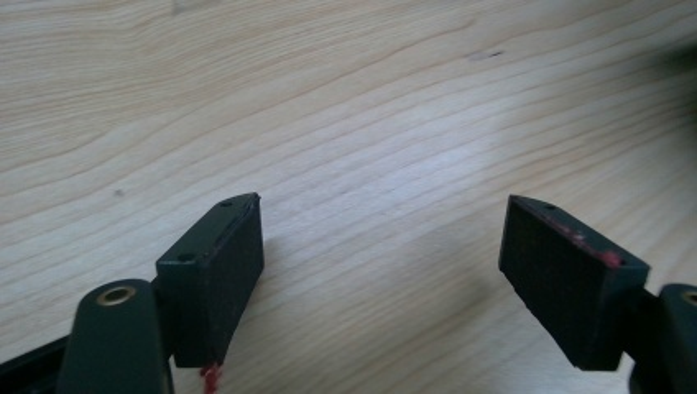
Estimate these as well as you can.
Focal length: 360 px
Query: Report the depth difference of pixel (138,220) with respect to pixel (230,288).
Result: Roughly 3.8 centimeters
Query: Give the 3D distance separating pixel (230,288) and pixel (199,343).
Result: Roughly 1.2 centimeters
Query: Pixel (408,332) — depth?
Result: Roughly 10.3 centimeters
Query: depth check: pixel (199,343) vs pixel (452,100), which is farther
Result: Pixel (452,100)
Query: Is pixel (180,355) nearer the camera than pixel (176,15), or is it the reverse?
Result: Pixel (180,355)
